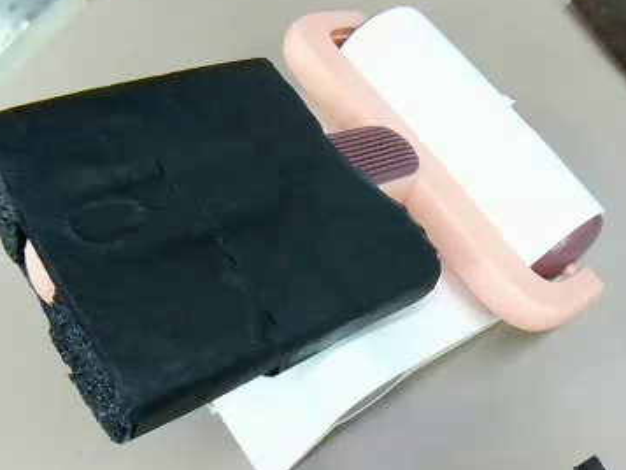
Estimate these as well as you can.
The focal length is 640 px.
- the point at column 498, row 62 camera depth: 10.2 in
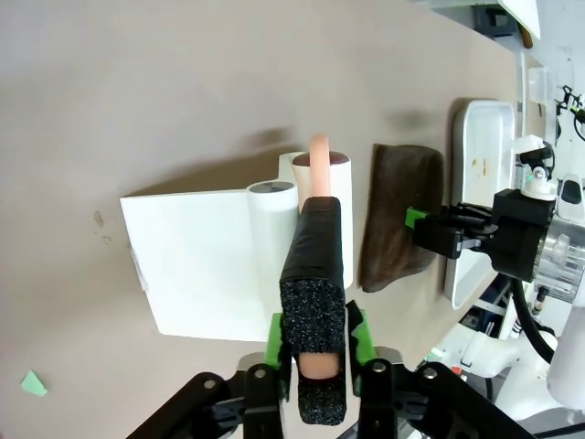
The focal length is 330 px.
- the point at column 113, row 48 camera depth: 6.3 in
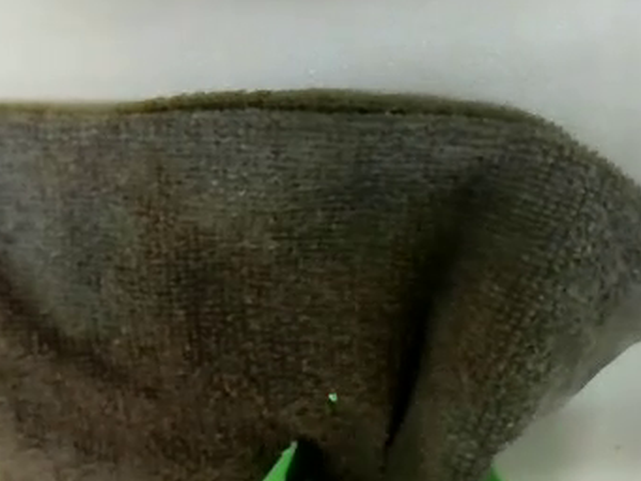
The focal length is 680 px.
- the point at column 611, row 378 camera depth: 5.6 in
